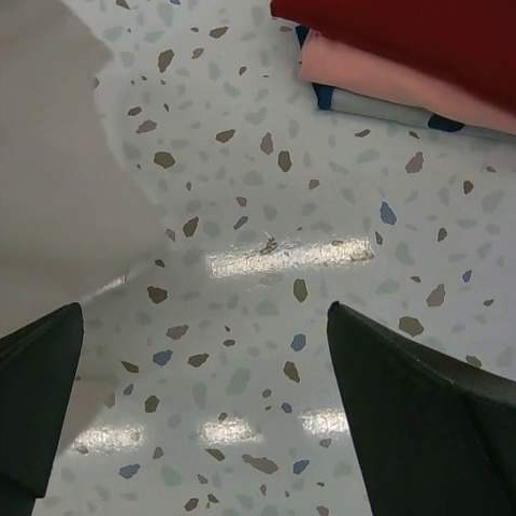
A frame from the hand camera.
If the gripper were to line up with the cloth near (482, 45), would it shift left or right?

right

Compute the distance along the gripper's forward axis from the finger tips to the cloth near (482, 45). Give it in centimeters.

23.0

